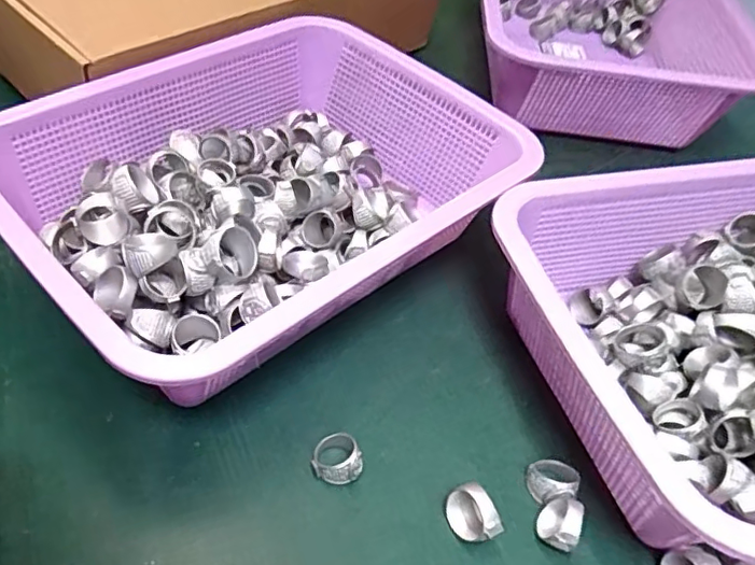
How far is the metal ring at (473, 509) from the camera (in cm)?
30.6
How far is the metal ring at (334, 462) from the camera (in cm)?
32.5
